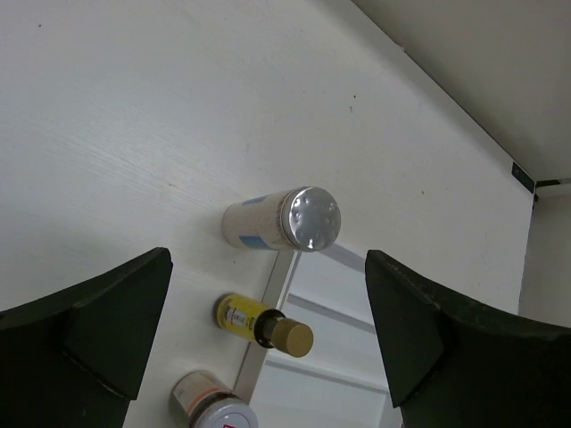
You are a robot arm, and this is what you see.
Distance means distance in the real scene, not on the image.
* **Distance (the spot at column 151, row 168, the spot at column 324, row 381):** 36 centimeters
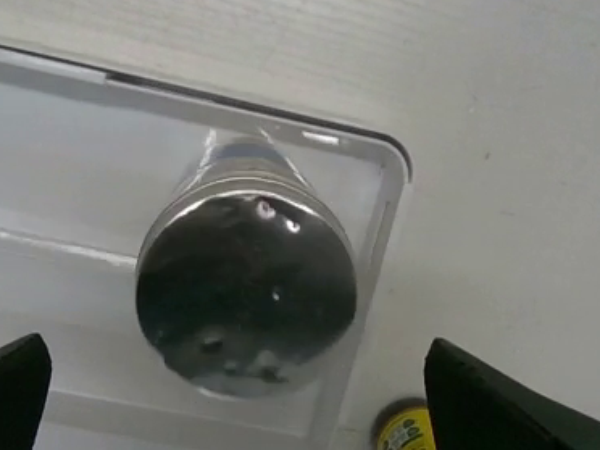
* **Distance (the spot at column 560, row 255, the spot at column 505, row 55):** 10 centimeters
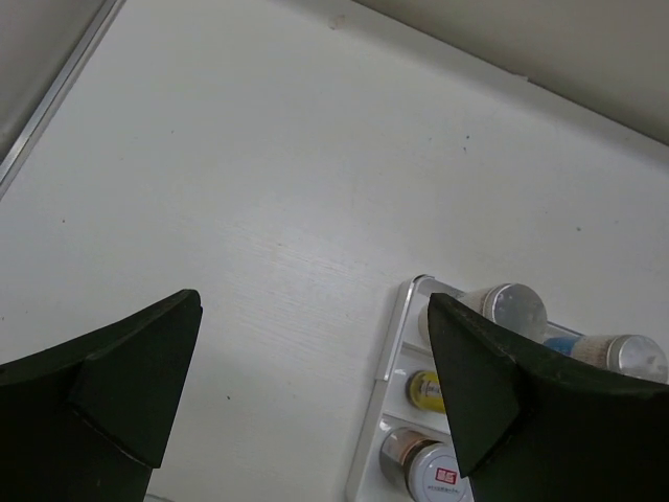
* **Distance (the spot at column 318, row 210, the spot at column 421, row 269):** 15 centimeters
